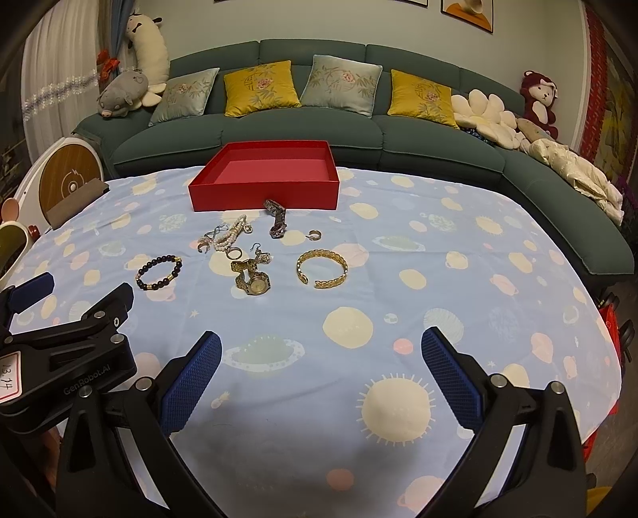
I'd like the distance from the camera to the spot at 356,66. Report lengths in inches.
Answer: Close to 42.7 inches.
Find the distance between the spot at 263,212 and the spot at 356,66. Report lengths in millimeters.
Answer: 1292 millimeters
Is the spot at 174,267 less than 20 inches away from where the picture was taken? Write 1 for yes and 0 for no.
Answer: 1
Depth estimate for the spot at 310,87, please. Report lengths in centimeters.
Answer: Looks like 116.0 centimeters.
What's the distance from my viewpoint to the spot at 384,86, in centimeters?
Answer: Around 119.3 centimeters.
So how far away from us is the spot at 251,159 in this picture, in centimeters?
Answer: I'd estimate 54.1 centimeters.
